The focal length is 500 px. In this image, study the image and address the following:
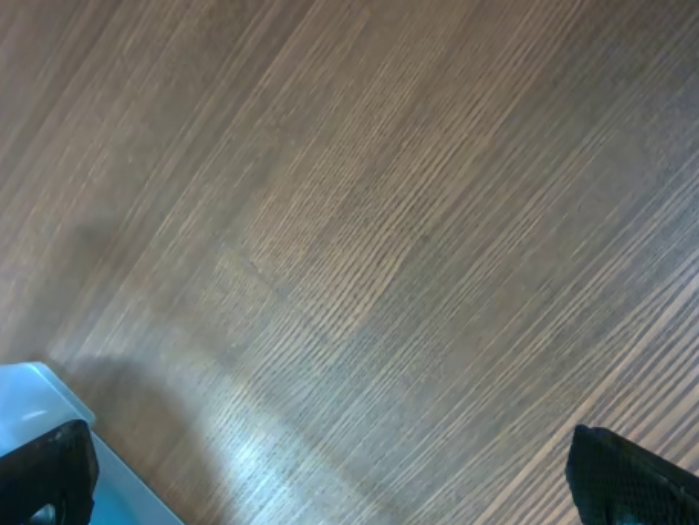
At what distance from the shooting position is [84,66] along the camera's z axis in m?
0.347

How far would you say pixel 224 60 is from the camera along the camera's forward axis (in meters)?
0.315

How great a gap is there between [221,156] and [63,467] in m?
0.258

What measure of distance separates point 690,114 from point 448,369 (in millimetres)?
177

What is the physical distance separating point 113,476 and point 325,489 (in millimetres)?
146

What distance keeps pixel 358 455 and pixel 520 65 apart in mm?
237

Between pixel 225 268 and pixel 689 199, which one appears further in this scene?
pixel 225 268

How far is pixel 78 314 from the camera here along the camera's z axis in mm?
350

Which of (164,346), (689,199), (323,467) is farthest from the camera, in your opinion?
(164,346)

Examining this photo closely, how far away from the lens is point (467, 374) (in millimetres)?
275

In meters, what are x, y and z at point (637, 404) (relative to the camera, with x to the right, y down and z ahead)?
(0.146, 0.072, 0.252)

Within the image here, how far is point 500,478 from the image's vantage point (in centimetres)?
27.0

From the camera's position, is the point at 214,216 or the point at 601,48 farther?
the point at 214,216

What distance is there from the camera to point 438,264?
0.279 meters

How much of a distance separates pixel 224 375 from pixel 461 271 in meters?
0.163

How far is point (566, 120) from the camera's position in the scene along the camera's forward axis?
260mm

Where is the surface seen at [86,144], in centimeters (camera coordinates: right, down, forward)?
(-18.6, -8.3, 34.7)

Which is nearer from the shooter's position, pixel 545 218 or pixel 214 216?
pixel 545 218

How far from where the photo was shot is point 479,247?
0.272m

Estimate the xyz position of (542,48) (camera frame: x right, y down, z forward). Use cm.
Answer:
(10.2, -11.3, 26.3)

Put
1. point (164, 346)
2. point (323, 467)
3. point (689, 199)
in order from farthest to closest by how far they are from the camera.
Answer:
point (164, 346), point (323, 467), point (689, 199)

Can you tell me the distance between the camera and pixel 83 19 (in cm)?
34.7

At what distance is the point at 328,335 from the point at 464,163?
12.7cm
